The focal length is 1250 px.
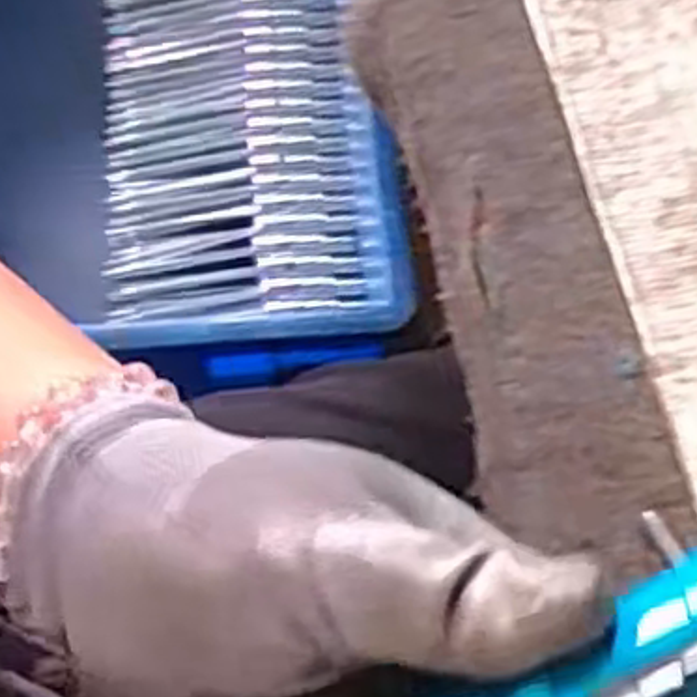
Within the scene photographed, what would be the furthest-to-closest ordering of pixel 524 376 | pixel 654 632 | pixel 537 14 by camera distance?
pixel 537 14
pixel 524 376
pixel 654 632

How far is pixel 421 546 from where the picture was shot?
0.810 feet

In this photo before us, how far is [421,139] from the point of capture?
422 millimetres

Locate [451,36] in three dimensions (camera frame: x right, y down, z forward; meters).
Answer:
(0.035, -0.107, 0.428)

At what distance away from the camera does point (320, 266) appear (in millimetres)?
642

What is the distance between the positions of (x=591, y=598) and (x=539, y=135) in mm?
210

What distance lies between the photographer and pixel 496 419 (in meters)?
0.372

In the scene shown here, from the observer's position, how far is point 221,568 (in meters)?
0.248

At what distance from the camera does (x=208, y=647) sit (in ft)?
0.847

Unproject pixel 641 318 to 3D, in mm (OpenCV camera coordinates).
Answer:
(90, -9, 384)

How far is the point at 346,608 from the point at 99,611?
0.187 ft

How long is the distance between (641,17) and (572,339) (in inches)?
5.14

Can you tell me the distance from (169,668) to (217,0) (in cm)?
53.4

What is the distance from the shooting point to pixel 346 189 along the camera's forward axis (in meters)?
0.651

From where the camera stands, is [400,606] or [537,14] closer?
[400,606]

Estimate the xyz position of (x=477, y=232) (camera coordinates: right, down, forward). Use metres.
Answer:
(0.041, -0.037, 0.400)

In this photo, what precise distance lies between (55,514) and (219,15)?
19.52 inches

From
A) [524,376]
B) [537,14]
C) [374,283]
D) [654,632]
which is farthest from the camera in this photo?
[374,283]

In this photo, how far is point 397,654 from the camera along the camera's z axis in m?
0.247

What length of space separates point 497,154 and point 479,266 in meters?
0.041

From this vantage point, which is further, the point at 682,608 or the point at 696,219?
the point at 696,219

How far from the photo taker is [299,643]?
0.827 ft
